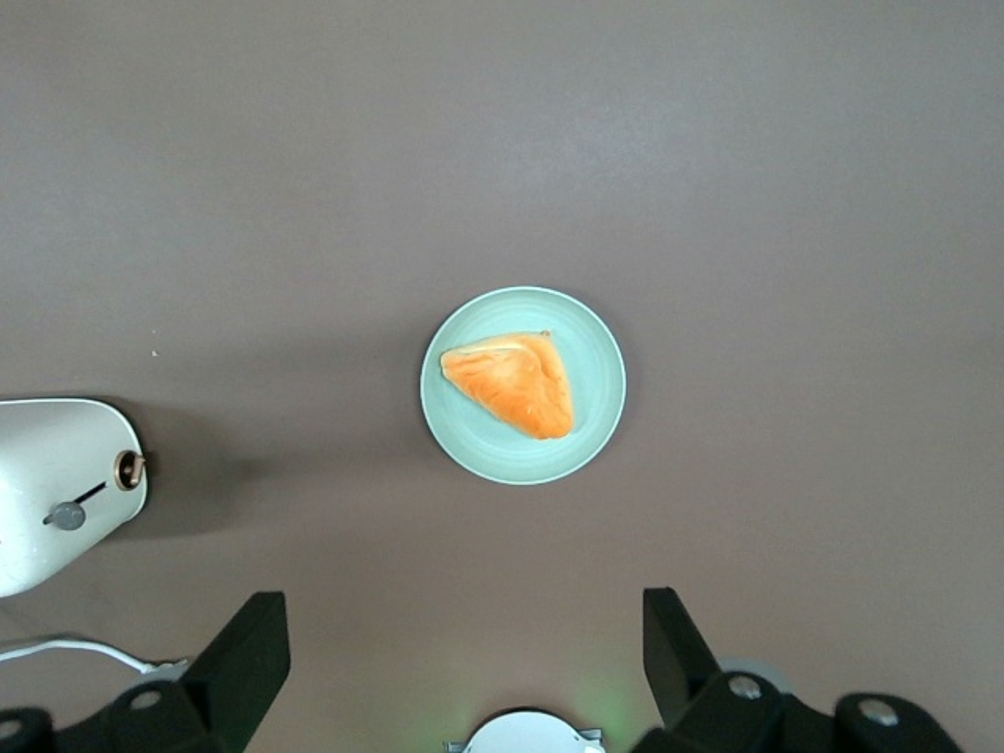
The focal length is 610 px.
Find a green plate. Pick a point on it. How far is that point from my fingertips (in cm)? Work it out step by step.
Where the fingertips would meet: at (471, 585), depth ≈ 15.5 cm
Green plate: at (471, 432), depth ≈ 61.2 cm
Forward = object depth - fingertip depth = 61.2 - 15.5 = 45.7 cm
Right of the fingertips ≈ -2.8 cm
Down from the fingertips ≈ 0.2 cm
Straight-line distance = √(forward² + right² + down²) = √(45.7² + (-2.8)² + 0.2²) = 45.8 cm
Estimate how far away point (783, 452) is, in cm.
63.9
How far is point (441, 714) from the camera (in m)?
0.705
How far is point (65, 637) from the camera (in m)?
0.669
